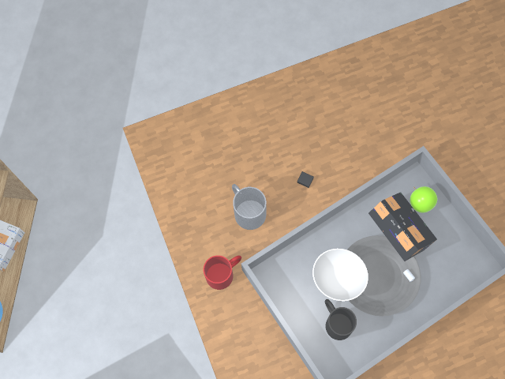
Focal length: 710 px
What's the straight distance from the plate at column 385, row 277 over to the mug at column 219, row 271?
45 centimetres
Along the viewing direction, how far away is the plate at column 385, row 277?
191 centimetres
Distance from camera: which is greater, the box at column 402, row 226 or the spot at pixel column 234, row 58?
the spot at pixel column 234, row 58
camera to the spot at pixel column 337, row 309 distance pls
180 centimetres
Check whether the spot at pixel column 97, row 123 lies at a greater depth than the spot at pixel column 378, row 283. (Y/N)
Y
